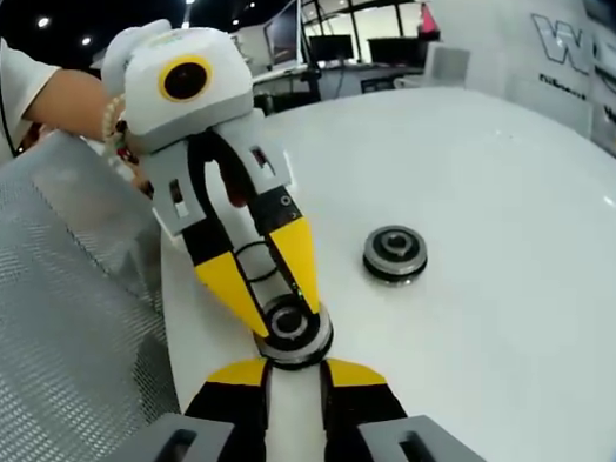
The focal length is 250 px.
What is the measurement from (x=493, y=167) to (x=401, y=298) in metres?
0.249

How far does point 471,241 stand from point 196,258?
7.61 inches

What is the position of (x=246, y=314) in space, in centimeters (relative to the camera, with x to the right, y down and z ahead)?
(-2.9, 4.0, 11.2)

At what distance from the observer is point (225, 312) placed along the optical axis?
0.155 meters

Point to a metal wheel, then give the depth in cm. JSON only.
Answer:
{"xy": [293, 330], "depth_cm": 11.7}

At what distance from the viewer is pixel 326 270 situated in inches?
6.73

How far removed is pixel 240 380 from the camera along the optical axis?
82mm

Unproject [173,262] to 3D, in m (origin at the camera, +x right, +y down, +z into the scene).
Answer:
(-0.123, 0.029, 0.203)

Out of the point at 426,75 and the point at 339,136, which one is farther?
the point at 426,75

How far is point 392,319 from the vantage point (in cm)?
13.4

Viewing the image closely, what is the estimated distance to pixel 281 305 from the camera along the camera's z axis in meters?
0.131

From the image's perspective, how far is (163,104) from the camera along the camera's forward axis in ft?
0.334

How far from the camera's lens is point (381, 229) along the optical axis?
0.167 meters

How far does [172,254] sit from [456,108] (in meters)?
0.679

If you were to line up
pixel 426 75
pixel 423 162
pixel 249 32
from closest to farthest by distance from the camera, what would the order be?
1. pixel 423 162
2. pixel 426 75
3. pixel 249 32

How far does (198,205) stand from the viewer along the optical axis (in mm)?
122

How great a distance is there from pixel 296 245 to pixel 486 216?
0.182m

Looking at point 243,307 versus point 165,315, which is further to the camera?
point 165,315
